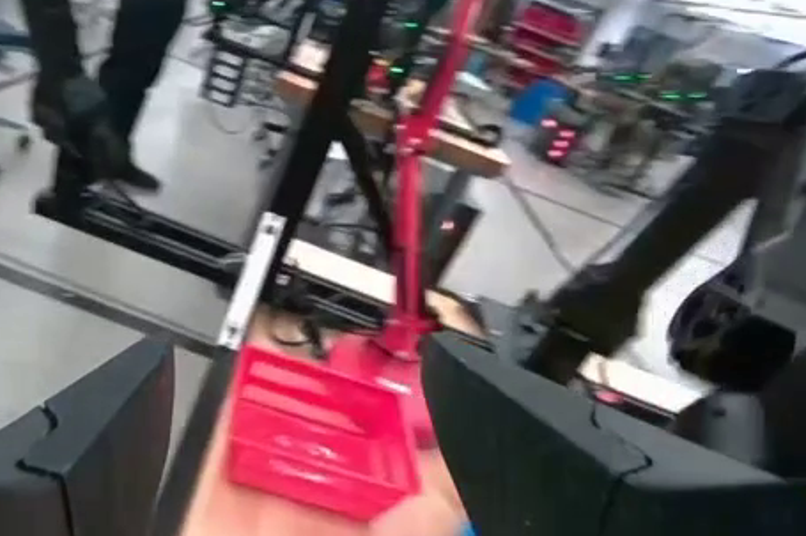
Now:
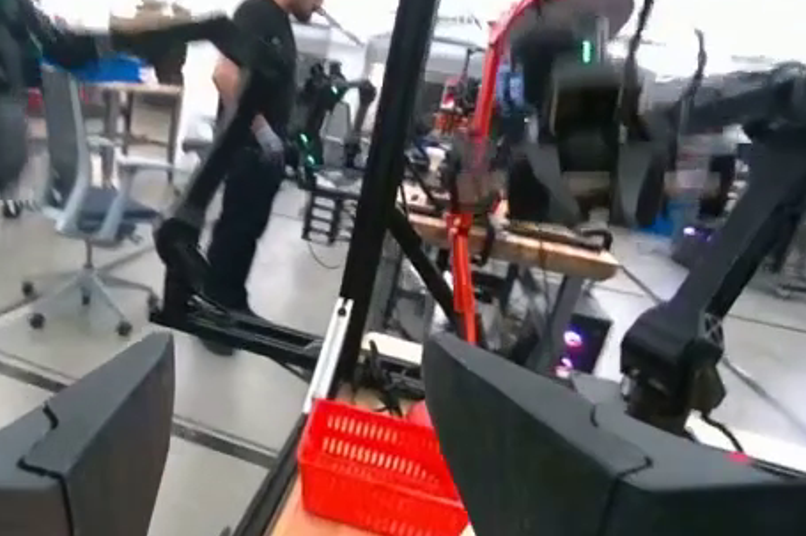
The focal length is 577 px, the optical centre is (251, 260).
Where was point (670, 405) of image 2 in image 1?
[576, 352]
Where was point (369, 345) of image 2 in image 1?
[292, 262]
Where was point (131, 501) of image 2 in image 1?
on the gripper
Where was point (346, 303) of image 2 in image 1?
[275, 219]
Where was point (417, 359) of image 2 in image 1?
[336, 278]
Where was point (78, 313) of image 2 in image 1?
out of view
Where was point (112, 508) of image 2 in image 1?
on the gripper
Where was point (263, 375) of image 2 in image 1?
hidden
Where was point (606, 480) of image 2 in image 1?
on the gripper
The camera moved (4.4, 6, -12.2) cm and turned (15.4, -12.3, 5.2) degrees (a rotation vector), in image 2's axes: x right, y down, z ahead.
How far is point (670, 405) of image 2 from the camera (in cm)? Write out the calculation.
In image 1: (576, 352)
Lens distortion: small
With the camera's turn undone = (576, 352) rotated by (-15.4, 12.3, -5.2) degrees = (823, 510)
Shift in x = 823 - 670 = 153 px
Pixels from centre = 823 - 251 = 572 px
Depth = (focal length × move right - pixels from centre × move ahead) / shift = (577 × 4.4 - 572 × (-12.2)) / 153 = (2538.8 - (-6978.4)) / 153 = 9517.2 / 153 = 62.2 cm
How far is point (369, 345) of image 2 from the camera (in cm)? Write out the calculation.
In image 1: (292, 262)
Lens distortion: small
With the camera's turn undone = (292, 262) rotated by (-15.4, 12.3, -5.2) degrees = (433, 415)
Shift in y = 415 - 345 = 70 px
Pixels from centre = 415 - 260 = 155 px
Depth = (focal length × move down - pixels from centre × move ahead) / shift = (577 × 6 - 155 × (-12.2)) / 70 = (3462 - (-1891)) / 70 = 5353 / 70 = 76.5 cm
